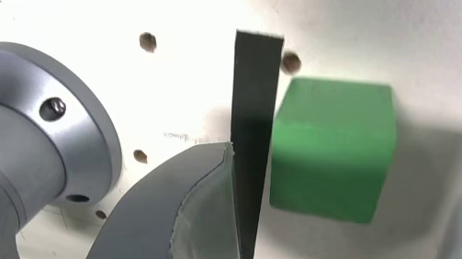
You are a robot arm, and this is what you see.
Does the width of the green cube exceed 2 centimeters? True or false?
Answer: true
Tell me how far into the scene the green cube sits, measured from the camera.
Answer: about 11.6 centimeters
